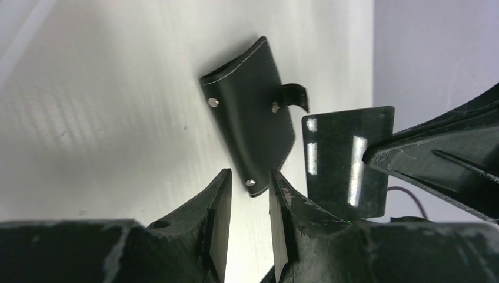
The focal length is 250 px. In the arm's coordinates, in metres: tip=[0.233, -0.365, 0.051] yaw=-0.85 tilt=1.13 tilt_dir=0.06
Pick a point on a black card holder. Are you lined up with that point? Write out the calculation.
Black card holder: pixel (248, 97)
Going straight down, the gripper lands at: (202, 166)
Gap right in the picture ≈ 0.030 m
Gap up in the picture ≈ 0.048 m
Picture right, in the arm's axes = (cos(yaw), sin(yaw)) = (cos(-0.85), sin(-0.85)) = (0.660, -0.751)
Picture up, in the arm's axes = (-sin(yaw), cos(yaw)) = (0.751, 0.660)
Move = gap right × picture right + gap up × picture up = 0.030 × (0.660, -0.751) + 0.048 × (0.751, 0.660) = (0.056, 0.009) m
Target = tip + move = (0.233, -0.365) + (0.056, 0.009) = (0.289, -0.356) m
Distance to move = √(0.056² + 0.009²) = 0.057 m
Lined up (within 0.02 m)? 0.057 ≥ 0.02, so no
